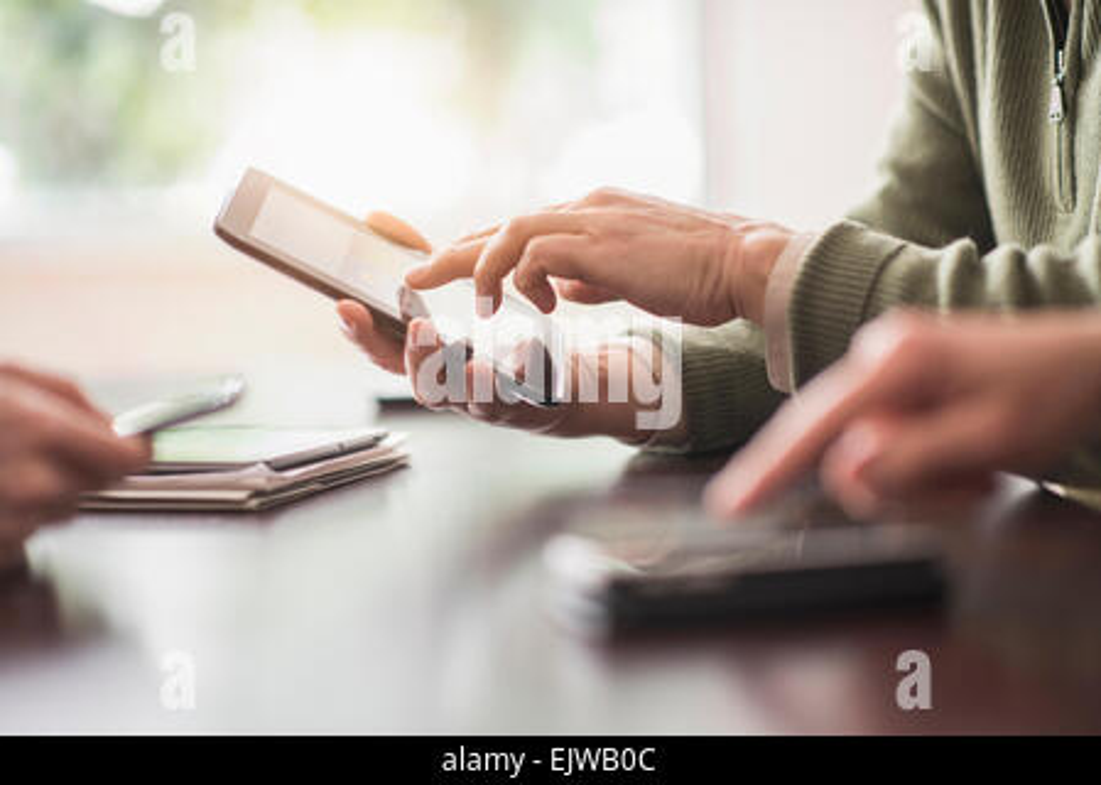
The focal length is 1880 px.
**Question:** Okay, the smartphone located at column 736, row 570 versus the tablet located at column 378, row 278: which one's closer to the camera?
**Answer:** Pretty sure it's the smartphone.

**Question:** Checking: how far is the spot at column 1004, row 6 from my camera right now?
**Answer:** I'd say 96.3 centimeters.

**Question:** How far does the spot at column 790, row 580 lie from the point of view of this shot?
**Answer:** Estimated at 61.6 centimeters.

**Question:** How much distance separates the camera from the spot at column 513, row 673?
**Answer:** 58.5 centimeters, roughly.

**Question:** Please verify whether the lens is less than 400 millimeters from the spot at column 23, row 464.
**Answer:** No

